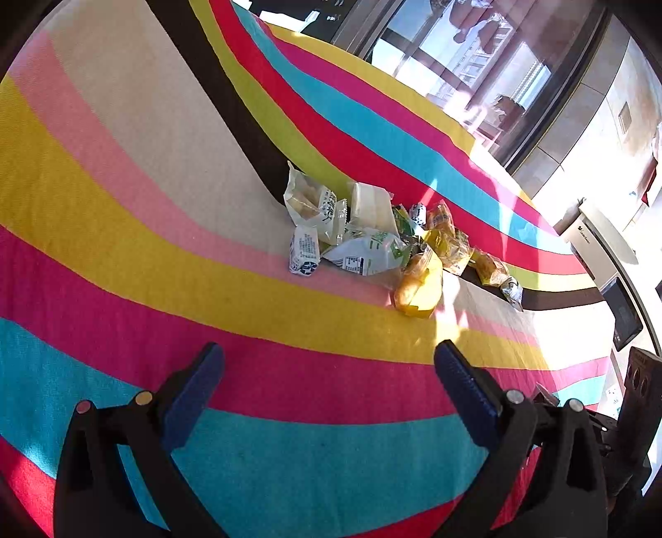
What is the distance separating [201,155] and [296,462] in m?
0.184

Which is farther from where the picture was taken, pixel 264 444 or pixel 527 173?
pixel 527 173

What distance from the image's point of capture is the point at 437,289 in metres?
0.198

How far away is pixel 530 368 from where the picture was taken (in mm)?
260

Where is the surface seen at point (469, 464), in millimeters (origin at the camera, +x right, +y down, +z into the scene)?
(104, 145, 128)

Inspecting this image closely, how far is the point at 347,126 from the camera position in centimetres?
30.3

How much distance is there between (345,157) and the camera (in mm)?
298

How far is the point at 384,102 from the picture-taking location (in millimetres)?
315

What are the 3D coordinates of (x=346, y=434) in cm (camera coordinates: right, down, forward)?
(0.8, 8.8, 11.7)

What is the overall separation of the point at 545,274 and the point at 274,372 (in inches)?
23.30

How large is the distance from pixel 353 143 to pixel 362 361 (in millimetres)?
274

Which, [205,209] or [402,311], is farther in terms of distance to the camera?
[402,311]

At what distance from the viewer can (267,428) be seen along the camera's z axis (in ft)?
0.337

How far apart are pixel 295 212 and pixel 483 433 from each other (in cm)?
18.9

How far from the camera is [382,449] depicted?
118 millimetres

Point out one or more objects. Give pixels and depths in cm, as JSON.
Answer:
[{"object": "striped tablecloth", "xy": [124, 174], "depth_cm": 9.6}]

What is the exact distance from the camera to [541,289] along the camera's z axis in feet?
1.320

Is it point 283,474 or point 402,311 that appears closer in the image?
point 283,474
